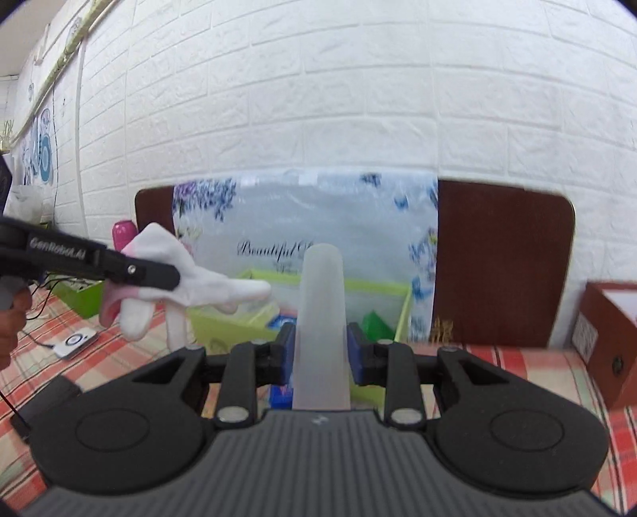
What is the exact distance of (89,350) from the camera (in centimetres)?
39.6

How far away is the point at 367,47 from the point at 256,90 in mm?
195

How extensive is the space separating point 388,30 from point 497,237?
33.7 cm

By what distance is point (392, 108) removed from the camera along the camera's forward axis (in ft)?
1.22

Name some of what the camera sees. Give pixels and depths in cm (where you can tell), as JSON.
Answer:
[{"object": "pink bottle", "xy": [124, 235], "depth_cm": 54.8}, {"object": "small green box", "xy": [80, 298], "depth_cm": 48.8}, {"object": "frosted translucent plastic case", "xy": [323, 326], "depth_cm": 13.7}, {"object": "open lime green box", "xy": [374, 286], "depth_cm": 42.6}, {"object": "glove", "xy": [187, 282]}]

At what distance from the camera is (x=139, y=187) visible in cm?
59.9

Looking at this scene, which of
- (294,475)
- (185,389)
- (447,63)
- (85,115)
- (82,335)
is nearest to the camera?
(294,475)

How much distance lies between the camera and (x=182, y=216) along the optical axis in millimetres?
532

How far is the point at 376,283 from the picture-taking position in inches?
16.76

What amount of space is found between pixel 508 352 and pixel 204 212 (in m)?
0.56

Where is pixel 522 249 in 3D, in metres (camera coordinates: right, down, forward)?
(0.280, -0.014, 0.339)

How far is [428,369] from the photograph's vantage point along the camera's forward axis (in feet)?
0.29

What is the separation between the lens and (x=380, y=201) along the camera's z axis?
39.6 cm

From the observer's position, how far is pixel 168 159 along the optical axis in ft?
1.78

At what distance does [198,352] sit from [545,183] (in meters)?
0.45

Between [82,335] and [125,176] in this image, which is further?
[125,176]

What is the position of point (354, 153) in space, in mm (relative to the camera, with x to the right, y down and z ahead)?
(51, -155, 411)

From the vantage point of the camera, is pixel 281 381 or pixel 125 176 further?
pixel 125 176
